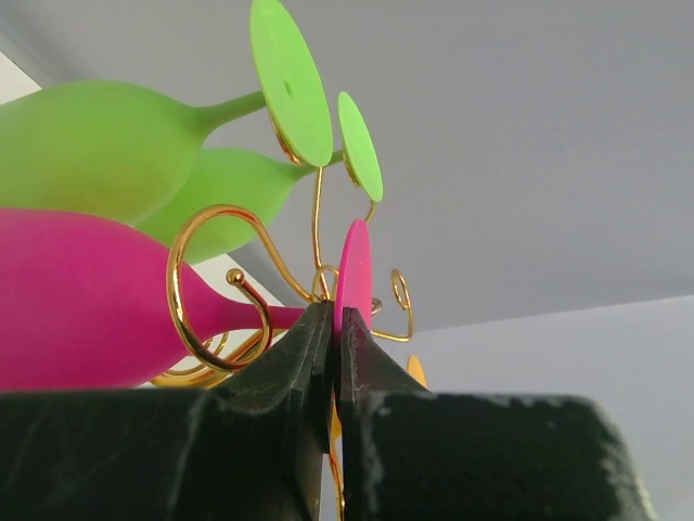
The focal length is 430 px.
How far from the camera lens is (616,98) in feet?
1.627

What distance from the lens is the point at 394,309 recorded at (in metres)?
0.953

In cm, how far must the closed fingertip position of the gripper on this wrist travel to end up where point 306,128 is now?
9.4

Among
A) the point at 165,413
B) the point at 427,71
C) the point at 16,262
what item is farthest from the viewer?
the point at 427,71

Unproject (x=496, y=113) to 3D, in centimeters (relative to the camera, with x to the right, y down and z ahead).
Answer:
(17.6, -18.4, 51.5)

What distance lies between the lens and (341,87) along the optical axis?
19.16 inches

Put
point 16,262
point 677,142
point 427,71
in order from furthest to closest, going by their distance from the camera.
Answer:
point 677,142 > point 427,71 > point 16,262

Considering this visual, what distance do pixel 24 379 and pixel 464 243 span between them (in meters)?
0.681

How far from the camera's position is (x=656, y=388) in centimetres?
83.4

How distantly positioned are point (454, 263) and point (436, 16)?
1.506 ft

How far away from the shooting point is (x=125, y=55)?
458 mm

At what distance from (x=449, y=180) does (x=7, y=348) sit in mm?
560

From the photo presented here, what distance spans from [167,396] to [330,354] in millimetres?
81

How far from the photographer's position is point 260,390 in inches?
3.00

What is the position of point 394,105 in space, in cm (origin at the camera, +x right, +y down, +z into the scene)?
(5.1, -19.0, 50.7)

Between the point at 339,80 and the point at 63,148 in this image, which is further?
the point at 339,80

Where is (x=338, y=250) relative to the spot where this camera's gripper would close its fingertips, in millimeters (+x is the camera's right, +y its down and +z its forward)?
(-18, -42, 604)

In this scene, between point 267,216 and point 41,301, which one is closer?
point 41,301

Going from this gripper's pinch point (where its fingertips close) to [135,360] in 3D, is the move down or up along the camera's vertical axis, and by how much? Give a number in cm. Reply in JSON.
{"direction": "down", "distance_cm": 1.8}

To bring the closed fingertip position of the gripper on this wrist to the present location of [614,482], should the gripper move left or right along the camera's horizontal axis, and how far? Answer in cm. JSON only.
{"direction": "right", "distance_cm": 2.3}

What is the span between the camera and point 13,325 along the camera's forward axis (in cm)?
13.1

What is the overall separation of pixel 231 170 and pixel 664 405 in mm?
933

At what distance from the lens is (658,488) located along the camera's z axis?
0.762m

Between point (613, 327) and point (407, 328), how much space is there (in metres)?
0.448

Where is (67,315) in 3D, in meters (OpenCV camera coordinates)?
(-0.093, 0.017, 0.138)

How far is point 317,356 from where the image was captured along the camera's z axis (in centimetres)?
9.7

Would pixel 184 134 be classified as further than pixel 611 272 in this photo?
No
